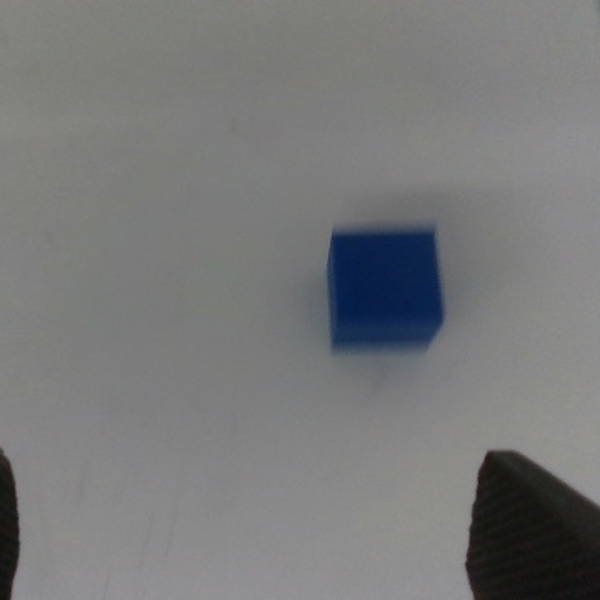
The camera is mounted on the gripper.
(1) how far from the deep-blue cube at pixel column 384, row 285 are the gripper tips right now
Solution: 261 mm
